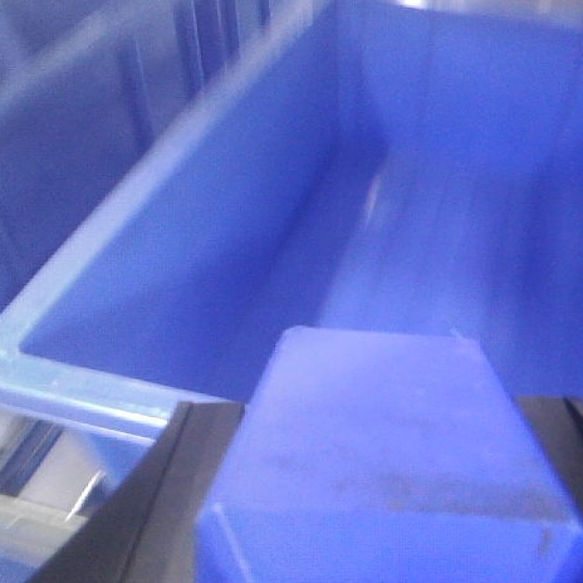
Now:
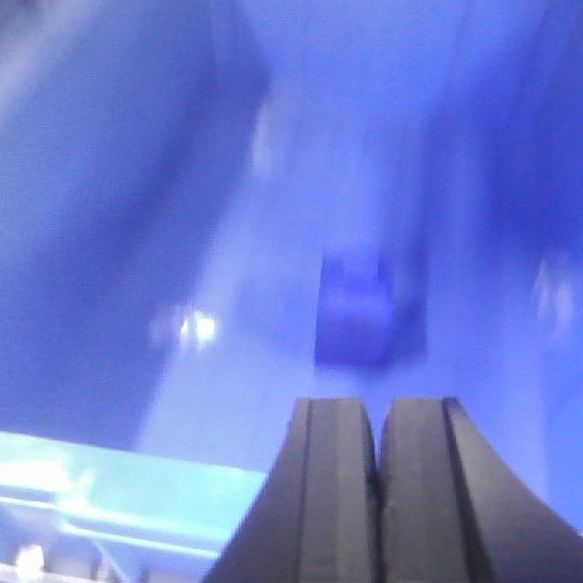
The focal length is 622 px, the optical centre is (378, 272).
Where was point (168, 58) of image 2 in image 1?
[305, 117]
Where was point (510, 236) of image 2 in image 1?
out of view
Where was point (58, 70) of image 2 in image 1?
[226, 124]
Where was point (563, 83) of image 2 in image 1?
out of view
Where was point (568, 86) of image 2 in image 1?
out of view
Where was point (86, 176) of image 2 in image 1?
[236, 214]
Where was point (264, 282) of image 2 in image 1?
[376, 317]
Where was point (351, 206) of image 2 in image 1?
[457, 254]
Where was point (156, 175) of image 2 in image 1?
[286, 218]
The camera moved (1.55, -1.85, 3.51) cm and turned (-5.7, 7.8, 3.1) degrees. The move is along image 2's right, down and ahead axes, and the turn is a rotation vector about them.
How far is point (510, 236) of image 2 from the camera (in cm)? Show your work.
Same point in image 1: out of view, so can't triangulate
Depth by eye ≈ 51.9 cm
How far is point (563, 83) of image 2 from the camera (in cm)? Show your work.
Same point in image 1: out of view, so can't triangulate
Depth by eye ≈ 51.9 cm
